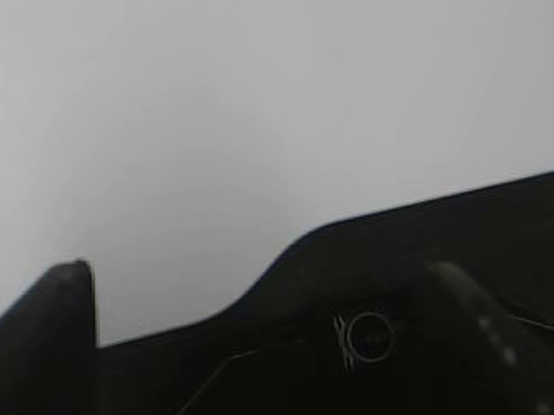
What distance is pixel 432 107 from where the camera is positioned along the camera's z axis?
351 millimetres

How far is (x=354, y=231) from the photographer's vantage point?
357 mm

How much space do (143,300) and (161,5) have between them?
0.12 m

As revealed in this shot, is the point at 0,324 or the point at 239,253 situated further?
the point at 239,253

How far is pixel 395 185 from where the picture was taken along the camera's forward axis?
0.34 metres

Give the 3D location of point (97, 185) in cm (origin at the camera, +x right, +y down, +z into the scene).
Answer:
(-6.9, -0.8, 31.8)

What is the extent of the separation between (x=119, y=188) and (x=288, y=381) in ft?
2.48

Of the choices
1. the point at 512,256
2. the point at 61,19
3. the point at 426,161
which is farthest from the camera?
the point at 512,256

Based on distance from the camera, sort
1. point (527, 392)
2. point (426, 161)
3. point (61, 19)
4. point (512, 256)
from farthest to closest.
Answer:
1. point (512, 256)
2. point (426, 161)
3. point (61, 19)
4. point (527, 392)

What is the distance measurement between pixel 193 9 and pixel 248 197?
8.0 centimetres

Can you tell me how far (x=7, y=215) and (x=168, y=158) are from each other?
64mm

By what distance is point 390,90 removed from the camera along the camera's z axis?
1.140 feet

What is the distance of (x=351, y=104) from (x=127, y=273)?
0.11 meters

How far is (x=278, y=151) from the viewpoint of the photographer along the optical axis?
335mm

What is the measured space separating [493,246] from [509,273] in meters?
0.04

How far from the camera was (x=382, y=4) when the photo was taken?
350 millimetres

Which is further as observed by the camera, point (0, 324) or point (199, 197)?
point (199, 197)

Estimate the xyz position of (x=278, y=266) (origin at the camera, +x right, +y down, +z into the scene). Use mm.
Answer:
(1, 23, 341)

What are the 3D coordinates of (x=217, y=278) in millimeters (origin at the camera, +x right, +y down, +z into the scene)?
(-23, 27, 325)

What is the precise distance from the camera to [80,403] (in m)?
0.11

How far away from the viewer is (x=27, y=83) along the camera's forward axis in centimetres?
31.6

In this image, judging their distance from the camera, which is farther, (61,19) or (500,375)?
(61,19)

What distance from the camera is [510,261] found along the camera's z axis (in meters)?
1.22
